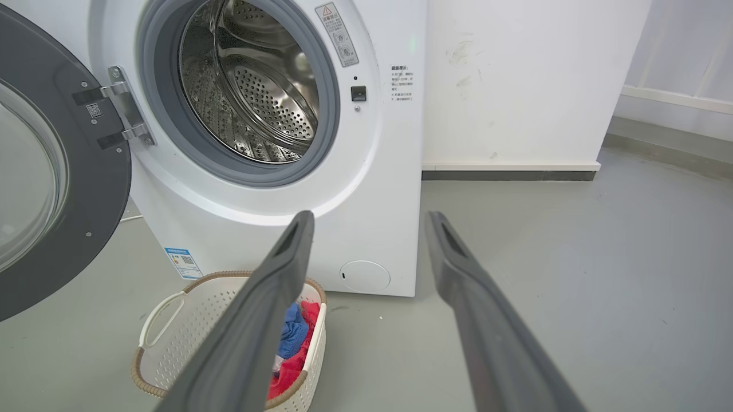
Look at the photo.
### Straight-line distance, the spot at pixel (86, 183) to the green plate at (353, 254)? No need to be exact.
Green plate not found

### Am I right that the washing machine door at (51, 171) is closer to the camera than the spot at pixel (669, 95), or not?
Yes

